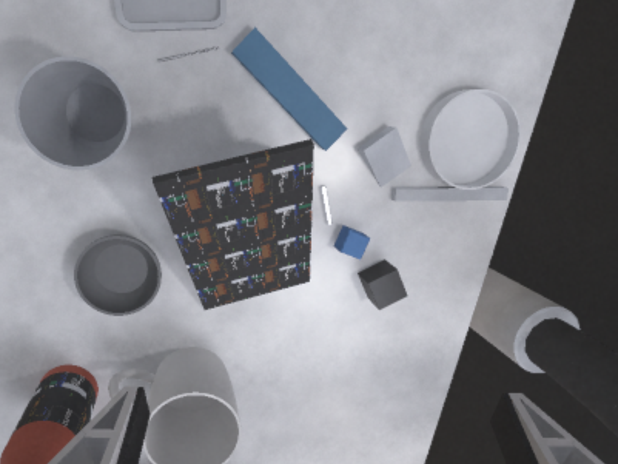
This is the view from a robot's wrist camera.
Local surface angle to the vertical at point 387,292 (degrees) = 90
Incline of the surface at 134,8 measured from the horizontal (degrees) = 0
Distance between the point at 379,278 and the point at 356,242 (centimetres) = 4.6
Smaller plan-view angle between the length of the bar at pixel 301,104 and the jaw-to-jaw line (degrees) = 44
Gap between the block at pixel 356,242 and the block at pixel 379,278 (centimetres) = 2.4
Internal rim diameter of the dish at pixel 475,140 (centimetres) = 10.0
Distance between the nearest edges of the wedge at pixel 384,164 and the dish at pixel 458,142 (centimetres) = 1.4
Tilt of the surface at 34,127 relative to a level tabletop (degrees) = 82
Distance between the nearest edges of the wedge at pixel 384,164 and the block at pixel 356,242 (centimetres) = 5.3
